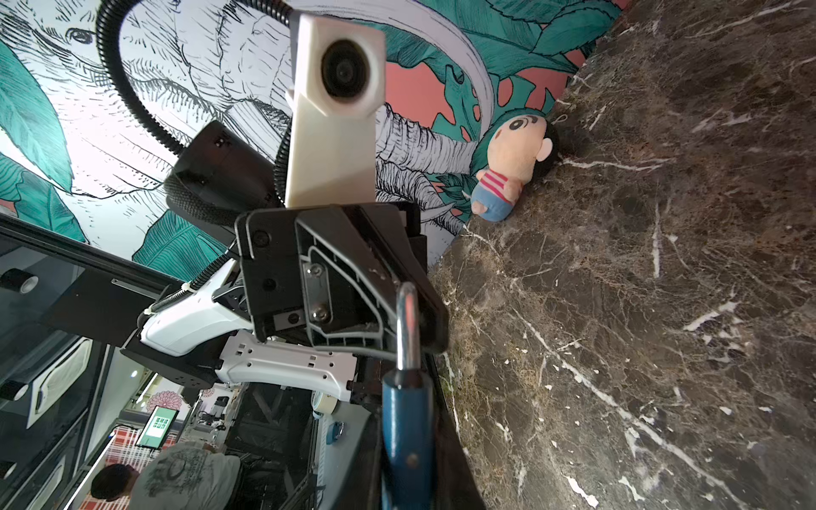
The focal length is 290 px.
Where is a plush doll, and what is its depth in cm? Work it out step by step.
Location: (522, 147)
Endpoints: (488, 146), (528, 183)
Size in the image = √((528 − 488)² + (183 − 146)²) = 54 px
True size ≈ 9.0 cm
Depth = focal length × true size ÷ size in the image = 290 × 9.0 ÷ 54 = 48.3 cm
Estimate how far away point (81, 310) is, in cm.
65.9
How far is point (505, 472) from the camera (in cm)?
34.0
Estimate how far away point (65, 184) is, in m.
0.55
